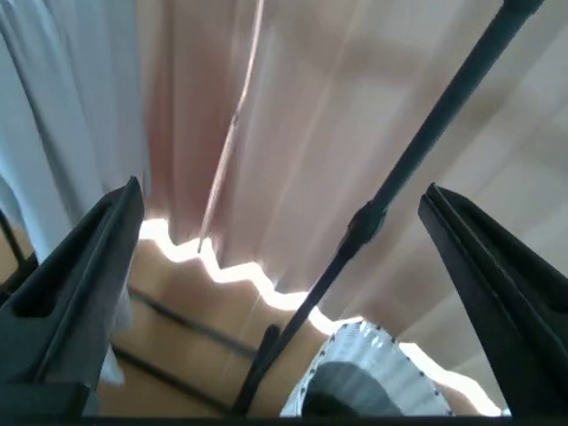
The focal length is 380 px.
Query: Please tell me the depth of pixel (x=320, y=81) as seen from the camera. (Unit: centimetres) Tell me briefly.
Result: The depth of pixel (x=320, y=81) is 61.5 cm.
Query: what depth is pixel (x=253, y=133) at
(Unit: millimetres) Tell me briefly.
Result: The distance from the camera to pixel (x=253, y=133) is 730 mm.
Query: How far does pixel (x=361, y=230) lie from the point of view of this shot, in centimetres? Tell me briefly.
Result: Measured from the camera, pixel (x=361, y=230) is 46.0 cm away.
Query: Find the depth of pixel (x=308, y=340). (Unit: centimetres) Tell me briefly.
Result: The camera sees pixel (x=308, y=340) at a depth of 109.7 cm.
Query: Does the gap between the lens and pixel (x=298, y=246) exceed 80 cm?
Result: Yes.
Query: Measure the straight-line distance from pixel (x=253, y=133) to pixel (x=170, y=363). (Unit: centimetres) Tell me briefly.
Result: Straight-line distance, pixel (x=253, y=133) to pixel (x=170, y=363): 64.3 cm.
